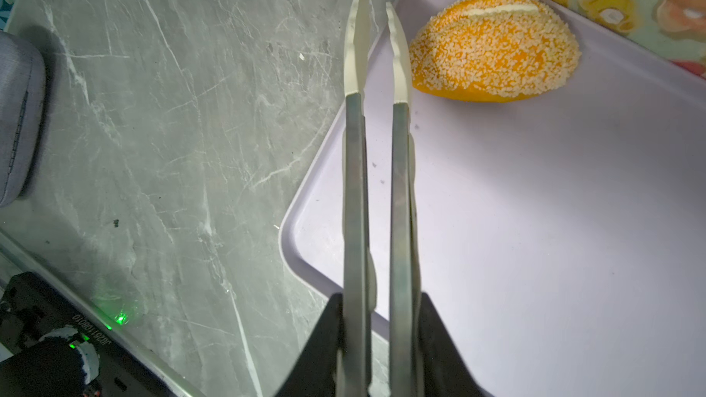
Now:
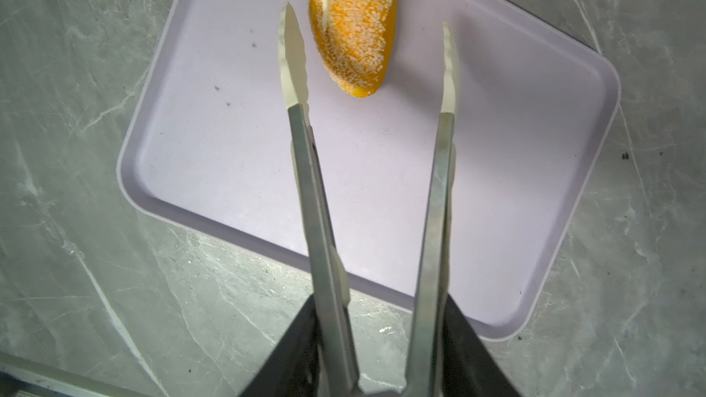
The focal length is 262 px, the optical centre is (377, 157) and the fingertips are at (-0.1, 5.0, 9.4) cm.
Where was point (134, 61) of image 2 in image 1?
[305, 129]
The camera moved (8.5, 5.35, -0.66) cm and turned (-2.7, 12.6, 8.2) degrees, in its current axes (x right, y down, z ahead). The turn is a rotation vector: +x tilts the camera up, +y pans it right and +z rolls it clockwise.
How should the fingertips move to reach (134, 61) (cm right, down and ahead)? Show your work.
Same point in image 1: (305, 129)
Lens distortion: small
Corrected for the turn = (305, 129) rotated by (2.7, -12.6, -8.2) degrees = (233, 129)
Disparity in x = 233 - 134 = 99 px
Pixels from centre = 233 - 377 = -144 px
Depth = (focal length * move right - pixels from centre * move ahead) / disparity = (262 * 8.5 - (-144) * (-0.66)) / 99 = (2227 - 95.04) / 99 = 2131.96 / 99 = 21.5 cm
Right of the camera ≈ -20.2 cm
Down from the camera ≈ -7.5 cm
From the fingertips = (right, down, depth) - fingertips = (-20.2, -7.5, 21.5) - (-0.1, 5.0, 9.4) = (-20.1, -12.5, 12.1) cm
Would the fingertips close on that exact spot? no
